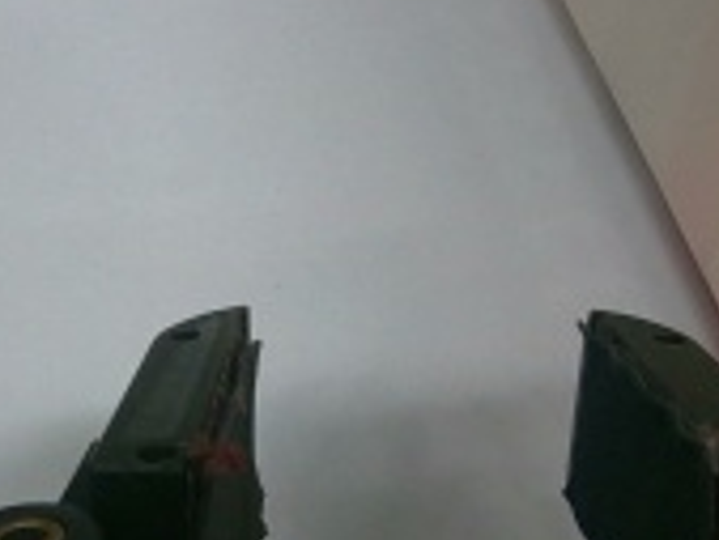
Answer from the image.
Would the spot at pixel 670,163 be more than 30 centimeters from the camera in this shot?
Nope

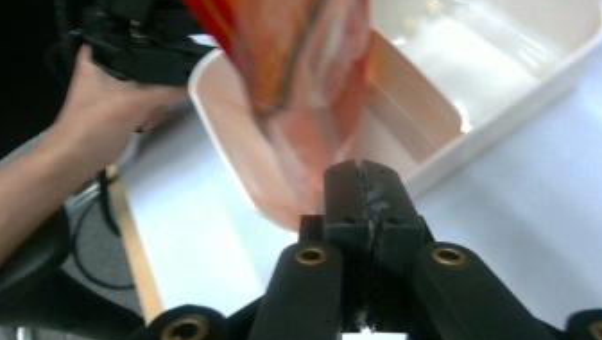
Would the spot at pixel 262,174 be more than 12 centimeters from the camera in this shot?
Yep

